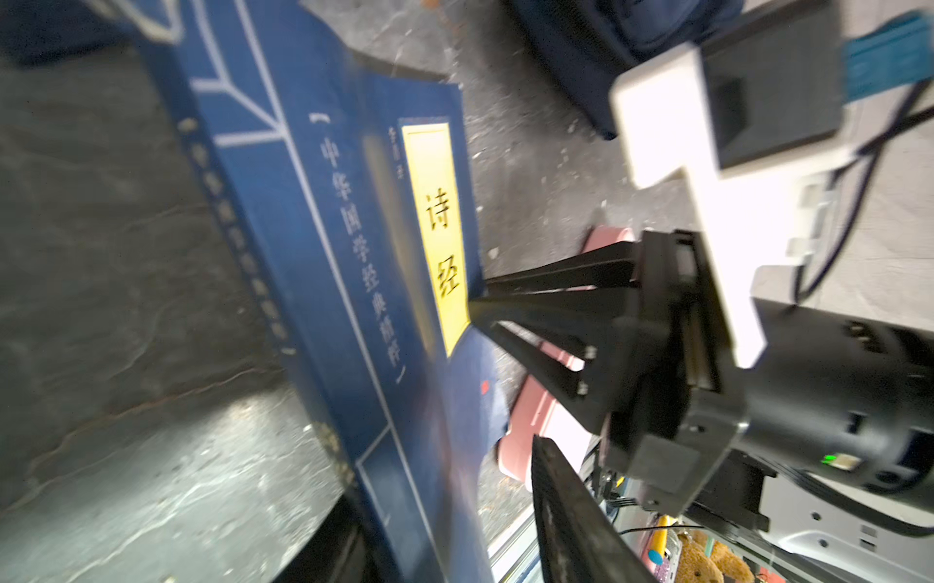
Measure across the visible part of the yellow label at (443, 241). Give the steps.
Real span ≈ 9.1 cm
Edge pixels: (424, 124), (459, 337)
Span in the image = sqrt((459 - 424)^2 + (337 - 124)^2) = 216 px
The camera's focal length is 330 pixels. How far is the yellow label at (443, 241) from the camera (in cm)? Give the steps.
Distance from the camera = focal length * real span / span in the image = 330 * 9.1 / 216 = 13.9 cm
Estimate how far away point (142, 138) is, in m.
0.083
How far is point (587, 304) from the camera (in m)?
0.133
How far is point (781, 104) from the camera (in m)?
0.081
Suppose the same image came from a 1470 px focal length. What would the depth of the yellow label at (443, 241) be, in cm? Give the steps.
Distance from the camera = focal length * real span / span in the image = 1470 * 9.1 / 216 = 61.9 cm
